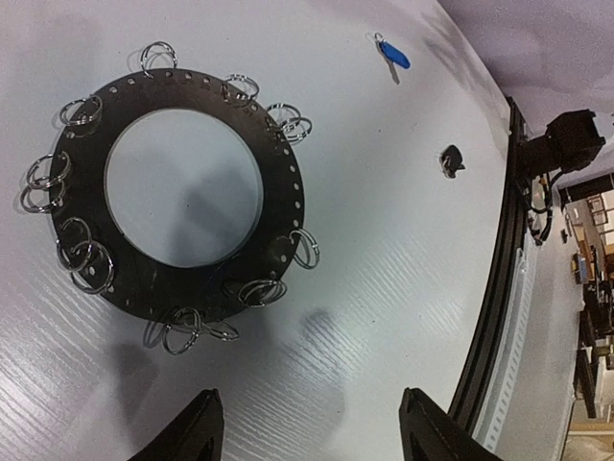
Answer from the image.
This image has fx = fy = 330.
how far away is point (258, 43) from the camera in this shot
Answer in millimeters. 208
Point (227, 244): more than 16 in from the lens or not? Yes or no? no
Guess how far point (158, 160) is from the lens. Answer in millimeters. 153
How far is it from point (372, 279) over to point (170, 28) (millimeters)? 213
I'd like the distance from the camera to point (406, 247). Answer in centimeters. 24
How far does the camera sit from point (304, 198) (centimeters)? 20
